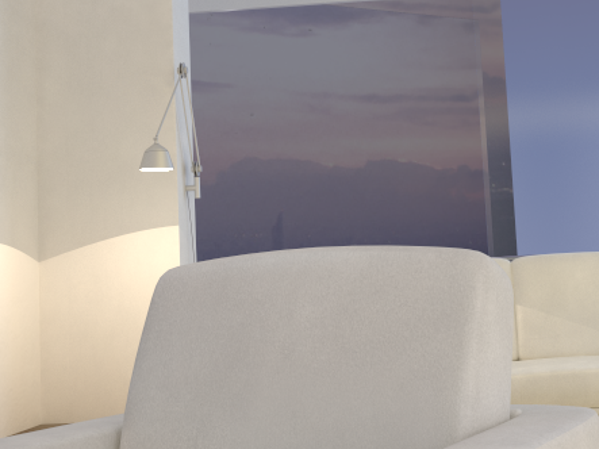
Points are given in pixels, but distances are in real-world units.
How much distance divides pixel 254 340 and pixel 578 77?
21.9ft

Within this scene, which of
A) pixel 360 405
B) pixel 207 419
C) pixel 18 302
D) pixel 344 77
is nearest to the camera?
pixel 360 405

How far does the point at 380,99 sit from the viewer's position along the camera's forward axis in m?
14.5

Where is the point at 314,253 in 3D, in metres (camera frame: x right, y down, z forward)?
(0.03, 0.05, 2.02)

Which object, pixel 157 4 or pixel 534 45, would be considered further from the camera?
pixel 534 45

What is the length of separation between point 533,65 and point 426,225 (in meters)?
6.56

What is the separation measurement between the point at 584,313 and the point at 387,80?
9.19m

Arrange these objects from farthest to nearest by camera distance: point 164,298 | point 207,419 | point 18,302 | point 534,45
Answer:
point 534,45, point 18,302, point 164,298, point 207,419

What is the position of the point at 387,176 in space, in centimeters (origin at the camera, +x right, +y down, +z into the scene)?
(106, -58, 1447)

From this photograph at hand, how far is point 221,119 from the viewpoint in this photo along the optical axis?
1332cm

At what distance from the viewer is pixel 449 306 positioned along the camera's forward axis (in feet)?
6.10

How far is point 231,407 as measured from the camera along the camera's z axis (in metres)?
1.95

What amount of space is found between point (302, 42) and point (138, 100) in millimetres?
8144

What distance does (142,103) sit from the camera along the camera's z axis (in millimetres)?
5978

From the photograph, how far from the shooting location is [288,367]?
193 cm

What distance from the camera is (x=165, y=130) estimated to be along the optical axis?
596cm

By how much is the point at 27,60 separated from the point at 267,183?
25.2ft

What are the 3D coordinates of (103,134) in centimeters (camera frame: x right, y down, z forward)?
(-97, -45, 600)

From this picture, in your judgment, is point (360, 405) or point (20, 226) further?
point (20, 226)

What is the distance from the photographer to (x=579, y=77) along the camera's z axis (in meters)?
8.22

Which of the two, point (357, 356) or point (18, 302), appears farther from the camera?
point (18, 302)

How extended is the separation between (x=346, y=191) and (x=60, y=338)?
27.5ft

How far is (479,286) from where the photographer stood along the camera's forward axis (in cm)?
187
